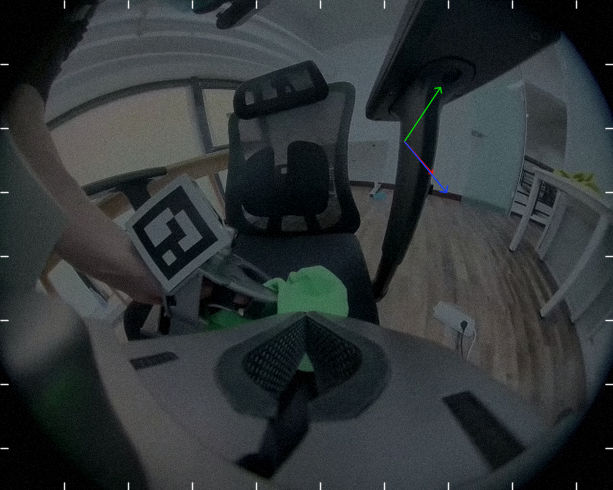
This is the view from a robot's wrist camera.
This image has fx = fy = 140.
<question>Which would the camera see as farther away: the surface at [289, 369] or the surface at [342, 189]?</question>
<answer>the surface at [342, 189]</answer>
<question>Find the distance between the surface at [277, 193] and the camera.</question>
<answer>46.6 cm</answer>
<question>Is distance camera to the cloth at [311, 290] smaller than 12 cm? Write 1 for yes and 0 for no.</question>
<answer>0</answer>
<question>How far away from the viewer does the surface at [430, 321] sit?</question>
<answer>50.2 cm</answer>
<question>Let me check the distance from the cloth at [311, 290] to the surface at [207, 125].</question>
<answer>194.7 cm</answer>
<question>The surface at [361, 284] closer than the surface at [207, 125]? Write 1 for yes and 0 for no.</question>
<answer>1</answer>
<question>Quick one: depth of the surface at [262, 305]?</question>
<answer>13.7 cm</answer>
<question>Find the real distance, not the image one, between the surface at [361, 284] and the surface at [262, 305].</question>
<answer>15.3 cm</answer>
